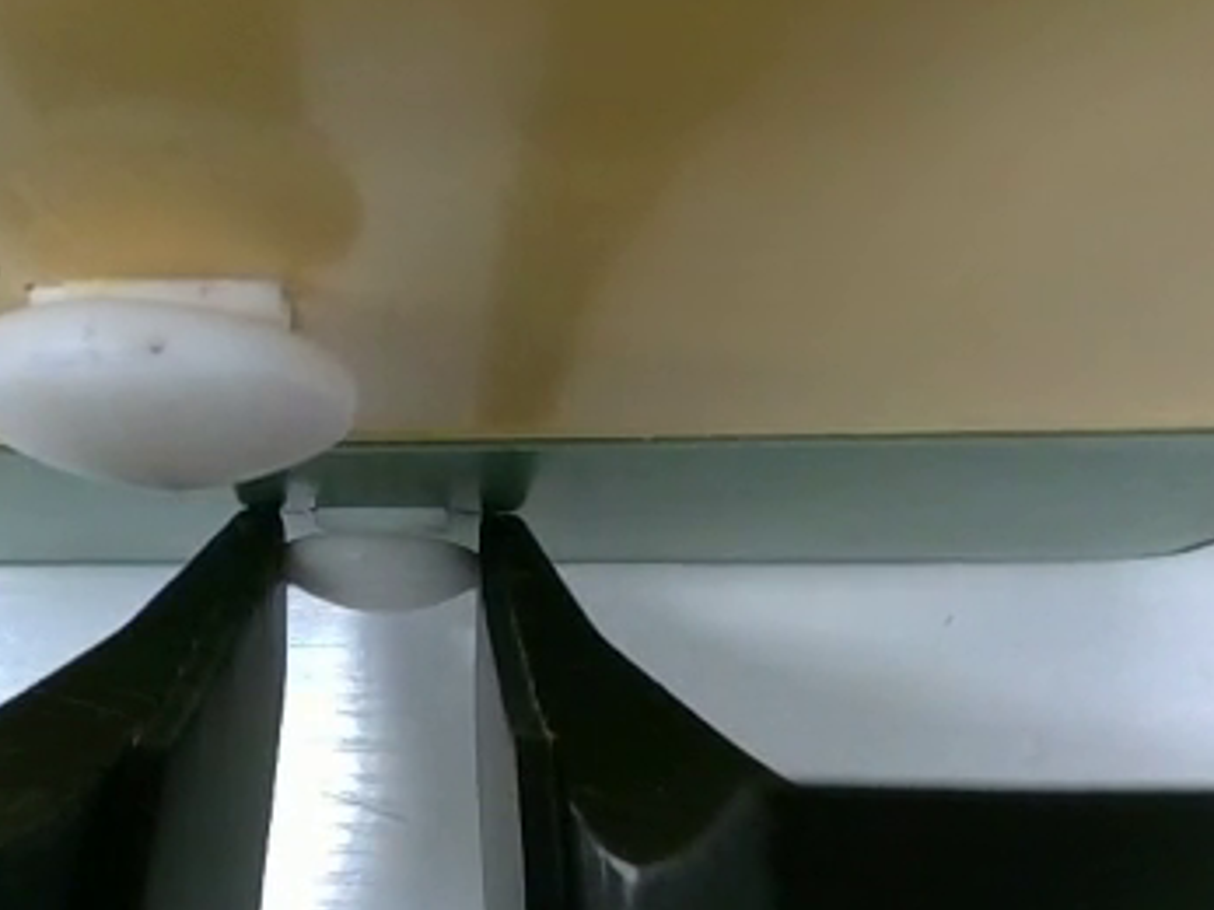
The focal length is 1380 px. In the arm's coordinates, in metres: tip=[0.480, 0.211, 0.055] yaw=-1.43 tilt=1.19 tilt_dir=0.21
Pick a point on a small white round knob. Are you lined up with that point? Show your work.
Small white round knob: at (386, 561)
Going straight down, the gripper lands at: (379, 551)
Gap right in the picture ≈ 0.003 m
Gap up in the picture ≈ -0.002 m
Picture right, in the arm's axes = (cos(yaw), sin(yaw)) = (cos(-1.43), sin(-1.43)) = (0.140, -0.990)
Picture up, in the arm's axes = (-sin(yaw), cos(yaw)) = (0.990, 0.140)
Move = gap right × picture right + gap up × picture up = 0.003 × (0.140, -0.990) + (-0.002) × (0.990, 0.140) = (-0.002, -0.003) m
New position = tip + move = (0.480, 0.211) + (-0.002, -0.003) = (0.478, 0.208) m
Length of the move = √((-0.002)² + (-0.003)²) = 0.004 m
Lined up (within 0.02 m)? 0.004 < 0.02, so yes
